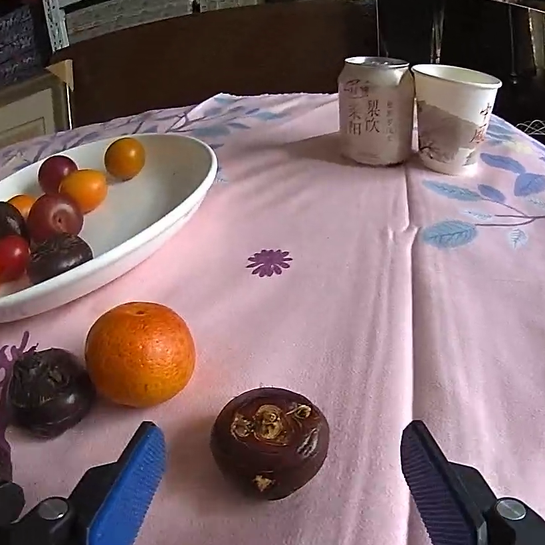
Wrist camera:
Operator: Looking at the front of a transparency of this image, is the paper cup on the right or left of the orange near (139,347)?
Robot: right
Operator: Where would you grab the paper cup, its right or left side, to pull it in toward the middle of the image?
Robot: left
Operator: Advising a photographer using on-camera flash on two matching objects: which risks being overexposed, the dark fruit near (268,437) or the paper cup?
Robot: the dark fruit
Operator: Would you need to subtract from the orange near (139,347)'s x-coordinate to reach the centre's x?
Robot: no
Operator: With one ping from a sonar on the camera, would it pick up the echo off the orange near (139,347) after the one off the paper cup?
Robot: no
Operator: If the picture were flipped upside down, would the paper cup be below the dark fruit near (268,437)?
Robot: yes
